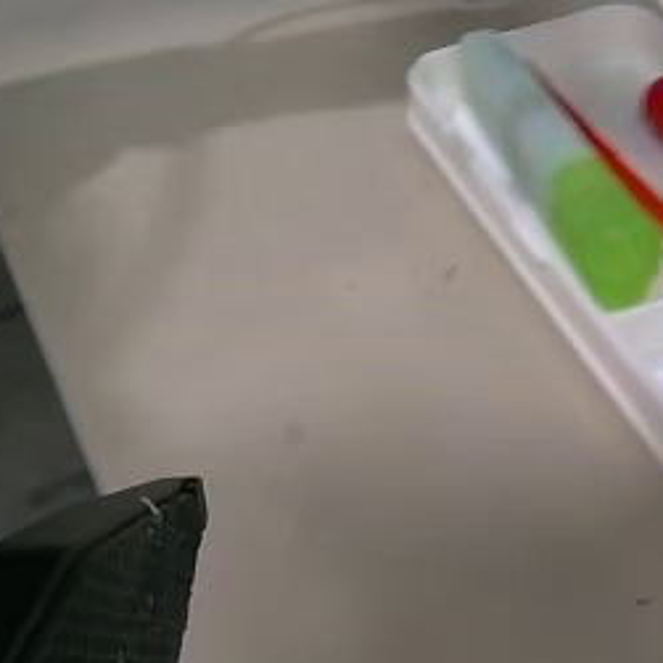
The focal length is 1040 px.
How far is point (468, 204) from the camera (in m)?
0.307
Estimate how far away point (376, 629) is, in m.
0.210
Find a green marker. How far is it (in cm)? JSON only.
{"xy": [603, 231], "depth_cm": 26.0}
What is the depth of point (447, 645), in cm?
20.6
